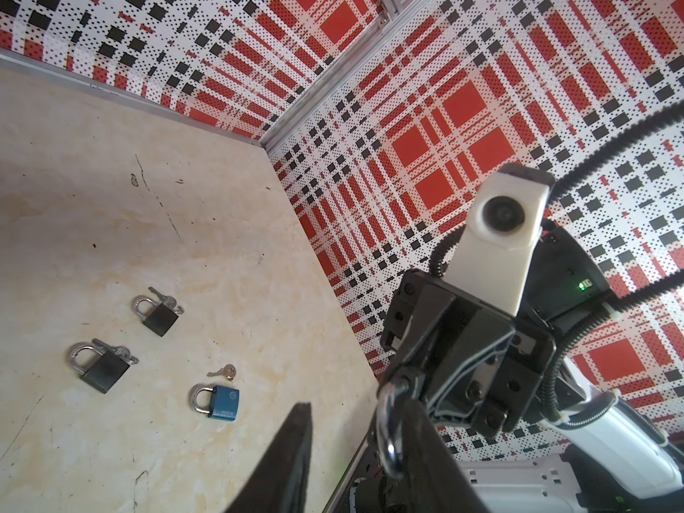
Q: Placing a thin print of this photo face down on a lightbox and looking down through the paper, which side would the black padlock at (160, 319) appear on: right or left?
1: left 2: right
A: 2
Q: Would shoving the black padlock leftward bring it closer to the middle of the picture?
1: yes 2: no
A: 2
